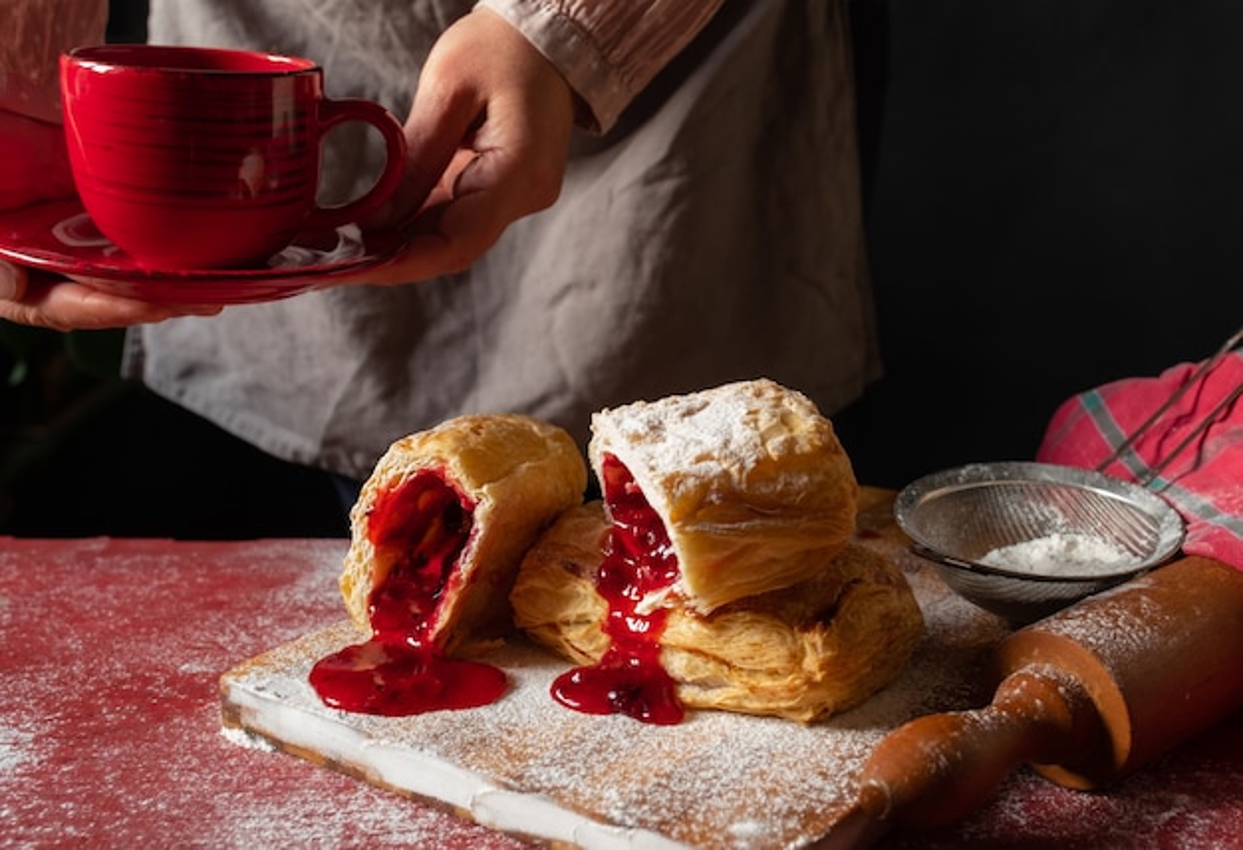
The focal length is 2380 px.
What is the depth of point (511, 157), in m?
0.789
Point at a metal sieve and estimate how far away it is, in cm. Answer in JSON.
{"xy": [1027, 517], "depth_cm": 79.2}
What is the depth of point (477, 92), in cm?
79.4
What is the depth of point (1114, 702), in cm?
65.7
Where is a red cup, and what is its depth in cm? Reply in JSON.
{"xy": [207, 151], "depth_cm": 66.7}
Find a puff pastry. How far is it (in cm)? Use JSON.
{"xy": [737, 638], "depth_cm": 67.8}
